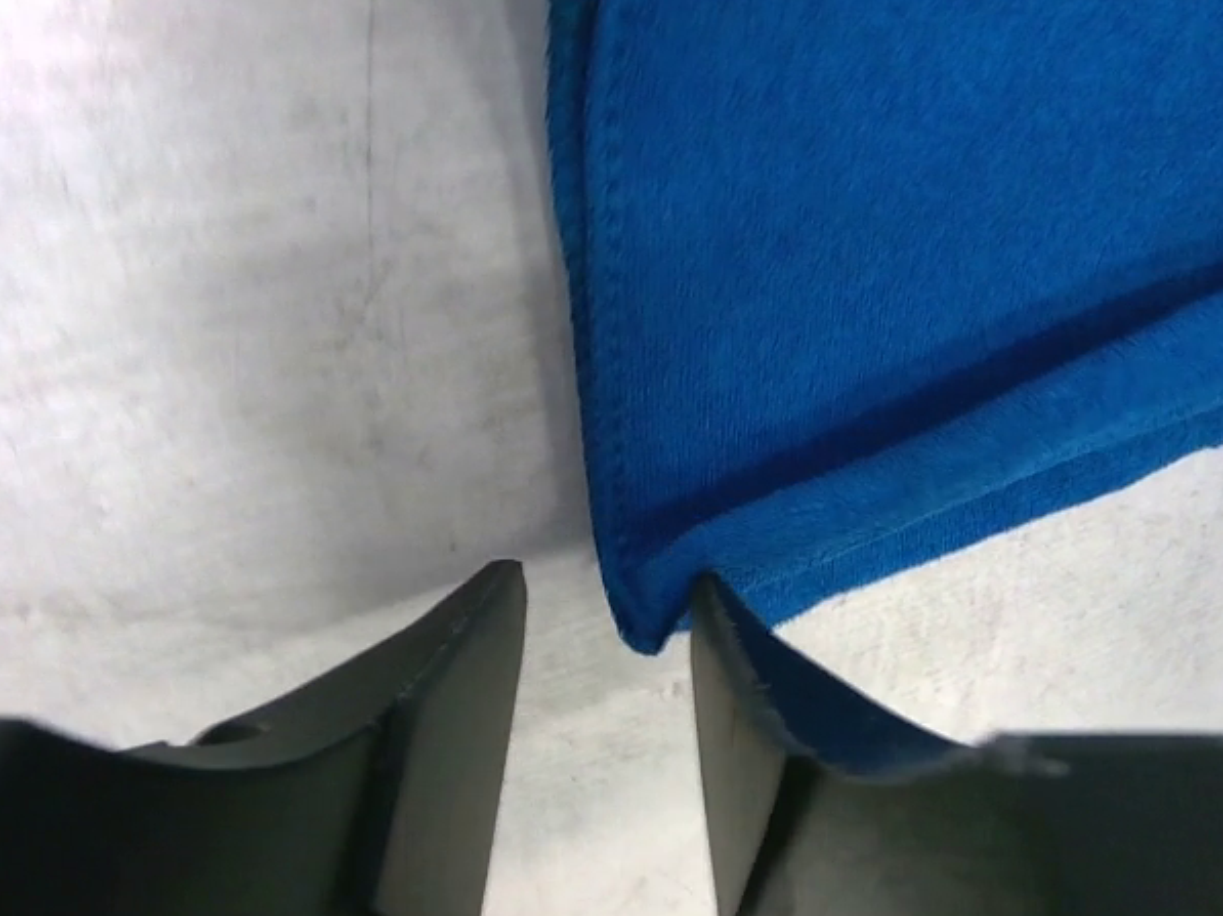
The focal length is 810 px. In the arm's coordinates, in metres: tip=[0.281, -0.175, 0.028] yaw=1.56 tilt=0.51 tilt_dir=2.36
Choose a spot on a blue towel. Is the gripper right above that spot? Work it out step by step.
Blue towel: pixel (929, 265)
Where the gripper would land: (580, 545)
Offset right in the picture ≈ 0.067 m
Offset up in the picture ≈ 0.052 m
Picture right, in the arm's axes = (cos(yaw), sin(yaw)) = (cos(1.56), sin(1.56)) = (0.011, 1.000)
Picture up, in the arm's axes = (-sin(yaw), cos(yaw)) = (-1.000, 0.011)
Move = offset right × picture right + offset up × picture up = 0.067 × (0.011, 1.000) + 0.052 × (-1.000, 0.011) = (-0.051, 0.068) m
New position = tip + move = (0.281, -0.175) + (-0.051, 0.068) = (0.230, -0.107) m
Length of the move = √((-0.051)² + 0.068²) = 0.085 m
Lined up (within 0.02 m)? 0.085 ≥ 0.02, so no
